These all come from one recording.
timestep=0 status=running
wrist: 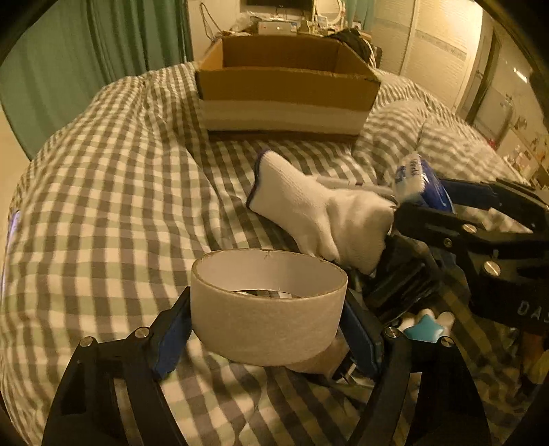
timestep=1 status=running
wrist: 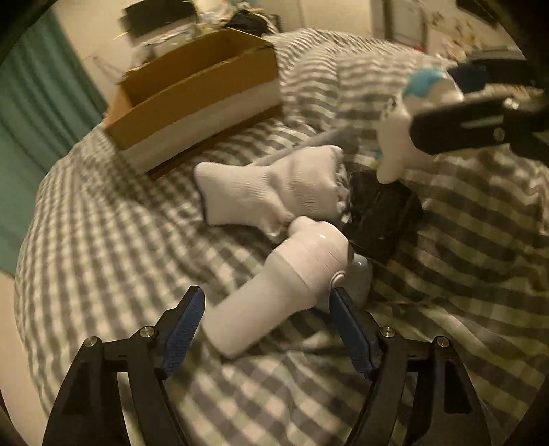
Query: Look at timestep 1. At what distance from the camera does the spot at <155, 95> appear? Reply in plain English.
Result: Roughly 16.2 cm.
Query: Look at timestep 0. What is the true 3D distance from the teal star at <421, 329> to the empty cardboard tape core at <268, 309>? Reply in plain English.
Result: About 10.5 cm, straight-line.
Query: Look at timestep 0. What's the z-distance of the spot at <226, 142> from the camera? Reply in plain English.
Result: The depth is 26.6 cm.
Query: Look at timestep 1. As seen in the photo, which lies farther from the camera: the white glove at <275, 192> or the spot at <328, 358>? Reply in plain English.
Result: The white glove at <275, 192> is the farther one.
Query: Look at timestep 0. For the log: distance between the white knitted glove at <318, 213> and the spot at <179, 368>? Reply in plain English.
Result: I get 13.8 cm.
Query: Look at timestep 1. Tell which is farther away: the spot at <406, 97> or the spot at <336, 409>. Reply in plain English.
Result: the spot at <336, 409>
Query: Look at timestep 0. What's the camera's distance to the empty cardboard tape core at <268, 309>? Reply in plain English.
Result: Depth: 6.6 cm.
